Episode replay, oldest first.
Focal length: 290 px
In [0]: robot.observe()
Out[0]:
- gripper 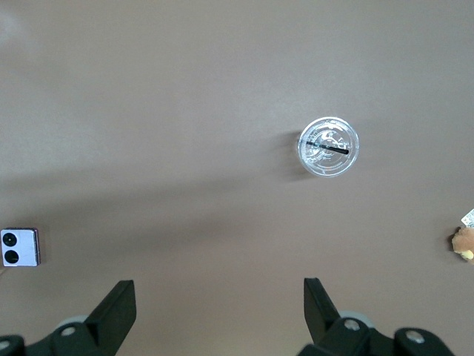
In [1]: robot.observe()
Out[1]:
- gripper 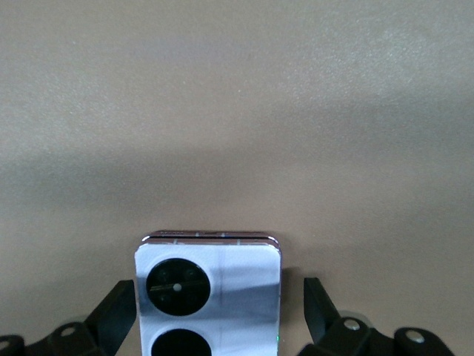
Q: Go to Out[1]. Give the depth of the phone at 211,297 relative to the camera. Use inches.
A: 5.5 inches
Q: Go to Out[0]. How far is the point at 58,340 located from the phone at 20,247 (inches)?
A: 27.2 inches
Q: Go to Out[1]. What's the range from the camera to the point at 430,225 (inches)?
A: 6.1 inches
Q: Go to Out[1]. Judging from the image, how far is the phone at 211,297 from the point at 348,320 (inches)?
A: 2.5 inches
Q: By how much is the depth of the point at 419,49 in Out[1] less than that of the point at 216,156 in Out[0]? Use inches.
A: 18.5 inches
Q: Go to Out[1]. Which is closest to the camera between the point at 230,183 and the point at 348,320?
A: the point at 348,320
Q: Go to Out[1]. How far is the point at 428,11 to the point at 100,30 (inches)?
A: 6.2 inches
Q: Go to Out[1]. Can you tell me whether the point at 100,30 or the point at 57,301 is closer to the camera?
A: the point at 100,30
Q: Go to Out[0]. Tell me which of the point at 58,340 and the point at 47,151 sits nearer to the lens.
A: the point at 58,340
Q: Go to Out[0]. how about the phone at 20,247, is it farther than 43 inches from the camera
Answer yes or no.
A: no
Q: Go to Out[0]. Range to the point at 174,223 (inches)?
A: 24.9 inches
